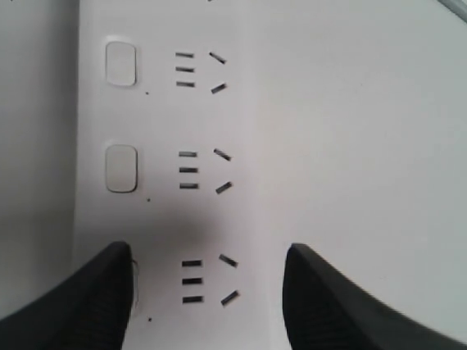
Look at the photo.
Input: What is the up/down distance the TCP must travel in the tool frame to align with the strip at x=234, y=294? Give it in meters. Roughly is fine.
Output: down 0.02
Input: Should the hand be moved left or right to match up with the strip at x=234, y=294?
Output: right
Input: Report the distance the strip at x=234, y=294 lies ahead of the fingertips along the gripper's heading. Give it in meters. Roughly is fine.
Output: 0.03
